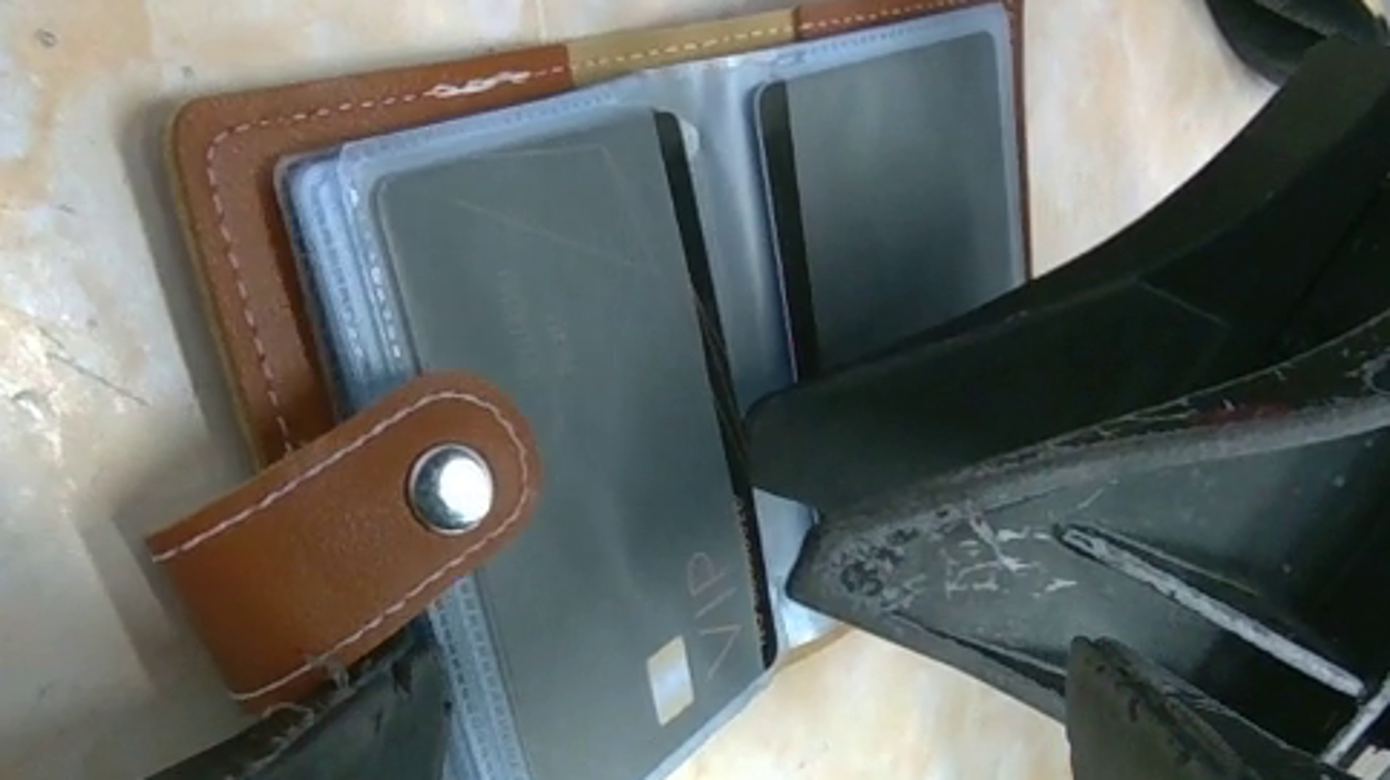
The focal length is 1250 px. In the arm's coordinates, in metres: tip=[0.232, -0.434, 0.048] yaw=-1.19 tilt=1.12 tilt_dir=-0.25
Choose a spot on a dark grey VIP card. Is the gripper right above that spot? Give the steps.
Dark grey VIP card: at (536, 240)
Where the gripper would land: (602, 644)
Offset right in the picture ≈ -0.014 m
Offset up in the picture ≈ 0.051 m
Picture right, in the arm's axes = (cos(yaw), sin(yaw)) = (cos(-1.19), sin(-1.19)) = (0.372, -0.928)
Picture up, in the arm's axes = (-sin(yaw), cos(yaw)) = (0.928, 0.372)
Move = offset right × picture right + offset up × picture up = -0.014 × (0.372, -0.928) + 0.051 × (0.928, 0.372) = (0.042, 0.032) m
New position = tip + move = (0.232, -0.434) + (0.042, 0.032) = (0.274, -0.402) m
Length of the move = √(0.042² + 0.032²) = 0.053 m
Lined up (within 0.02 m)? 0.053 ≥ 0.02, so no
